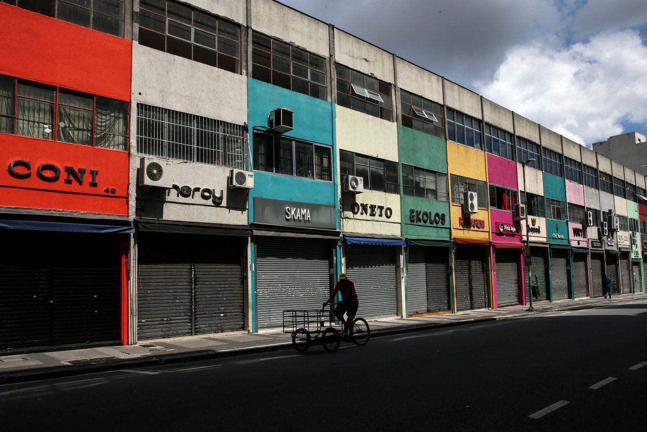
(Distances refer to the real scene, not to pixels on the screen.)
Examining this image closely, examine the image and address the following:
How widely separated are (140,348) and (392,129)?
1540cm

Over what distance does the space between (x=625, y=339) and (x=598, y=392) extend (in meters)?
7.18

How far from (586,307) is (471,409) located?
27.2 m

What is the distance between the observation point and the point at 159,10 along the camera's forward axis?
54.9 feet

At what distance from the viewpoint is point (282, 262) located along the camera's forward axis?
19.1 metres

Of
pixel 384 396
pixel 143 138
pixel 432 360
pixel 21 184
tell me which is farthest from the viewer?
pixel 143 138

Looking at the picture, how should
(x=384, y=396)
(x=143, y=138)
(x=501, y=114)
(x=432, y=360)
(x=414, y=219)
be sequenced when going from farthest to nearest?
1. (x=501, y=114)
2. (x=414, y=219)
3. (x=143, y=138)
4. (x=432, y=360)
5. (x=384, y=396)

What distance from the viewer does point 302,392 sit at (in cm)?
767

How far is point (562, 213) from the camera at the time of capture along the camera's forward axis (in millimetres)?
39094

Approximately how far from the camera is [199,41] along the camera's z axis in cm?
1766

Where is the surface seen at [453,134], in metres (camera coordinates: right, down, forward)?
(7.13, -4.47, 28.81)

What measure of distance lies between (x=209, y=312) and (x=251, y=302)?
1482 mm

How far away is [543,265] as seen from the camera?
36156 mm

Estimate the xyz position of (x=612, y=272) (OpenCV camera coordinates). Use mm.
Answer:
(25265, 4973, 46000)

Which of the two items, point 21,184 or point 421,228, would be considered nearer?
point 21,184

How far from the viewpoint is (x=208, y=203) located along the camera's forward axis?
16750 millimetres

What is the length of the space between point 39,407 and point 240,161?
11.9 m

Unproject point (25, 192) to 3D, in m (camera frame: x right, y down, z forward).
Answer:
(-7.38, -0.58, 13.03)

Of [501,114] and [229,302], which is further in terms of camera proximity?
[501,114]

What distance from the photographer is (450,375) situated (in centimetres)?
888

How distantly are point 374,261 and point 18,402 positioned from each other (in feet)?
55.3

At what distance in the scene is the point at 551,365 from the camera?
973 centimetres

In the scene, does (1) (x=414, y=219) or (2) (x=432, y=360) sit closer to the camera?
(2) (x=432, y=360)
